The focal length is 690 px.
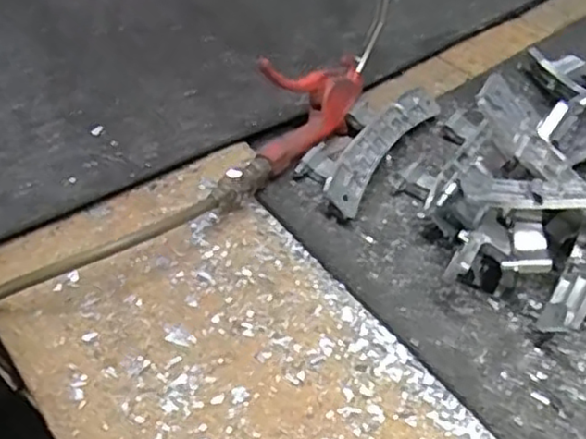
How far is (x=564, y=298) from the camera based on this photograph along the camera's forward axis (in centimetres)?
42.5

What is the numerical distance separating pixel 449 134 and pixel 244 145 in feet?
0.559

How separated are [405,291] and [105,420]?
0.677 feet

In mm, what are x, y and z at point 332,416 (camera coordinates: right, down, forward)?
(24, 117, 407)

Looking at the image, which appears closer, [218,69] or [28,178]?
[28,178]

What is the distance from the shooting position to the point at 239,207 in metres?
0.522

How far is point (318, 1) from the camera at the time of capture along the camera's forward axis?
28.19 inches

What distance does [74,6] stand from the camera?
704 millimetres

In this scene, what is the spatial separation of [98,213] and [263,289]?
0.474 ft

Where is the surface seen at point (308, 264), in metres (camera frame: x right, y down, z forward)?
(0.011, 0.032, 0.486)

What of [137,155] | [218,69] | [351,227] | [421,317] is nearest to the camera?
[421,317]

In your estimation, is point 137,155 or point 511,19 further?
point 511,19

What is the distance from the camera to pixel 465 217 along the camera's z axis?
0.480 metres

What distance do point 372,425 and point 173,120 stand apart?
1.020 feet

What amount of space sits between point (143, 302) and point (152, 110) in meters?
0.195

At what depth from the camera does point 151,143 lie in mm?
566

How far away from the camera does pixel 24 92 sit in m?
0.620

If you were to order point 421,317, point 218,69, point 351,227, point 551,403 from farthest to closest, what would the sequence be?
point 218,69 > point 351,227 > point 421,317 > point 551,403

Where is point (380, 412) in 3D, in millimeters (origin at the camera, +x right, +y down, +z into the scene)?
(52, 116, 407)

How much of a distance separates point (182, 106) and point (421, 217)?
0.745 feet

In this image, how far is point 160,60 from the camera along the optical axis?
2.128 feet

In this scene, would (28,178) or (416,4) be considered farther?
(416,4)

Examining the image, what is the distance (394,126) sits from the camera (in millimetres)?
548
